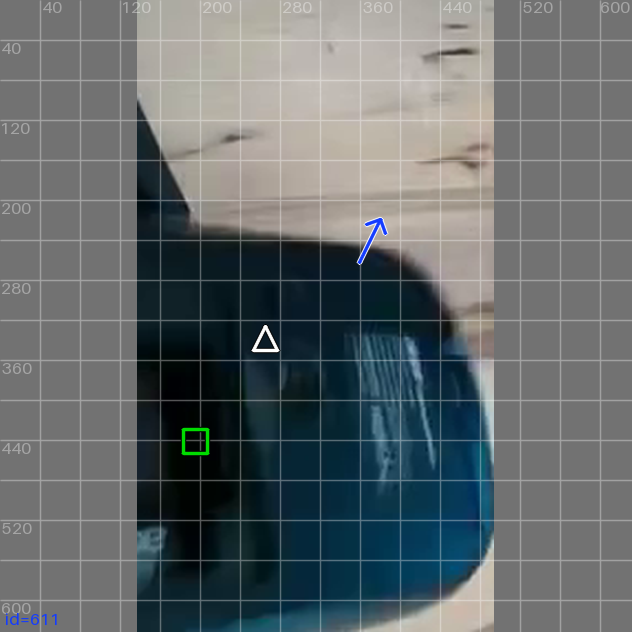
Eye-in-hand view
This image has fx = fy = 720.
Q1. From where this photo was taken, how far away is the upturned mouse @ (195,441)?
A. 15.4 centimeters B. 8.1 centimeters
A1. B

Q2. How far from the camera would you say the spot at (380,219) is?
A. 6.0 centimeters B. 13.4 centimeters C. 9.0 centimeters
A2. B

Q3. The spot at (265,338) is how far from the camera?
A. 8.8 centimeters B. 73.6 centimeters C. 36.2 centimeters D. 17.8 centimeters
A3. A

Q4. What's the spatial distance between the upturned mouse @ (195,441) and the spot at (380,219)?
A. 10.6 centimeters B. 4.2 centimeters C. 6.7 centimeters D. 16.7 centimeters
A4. C

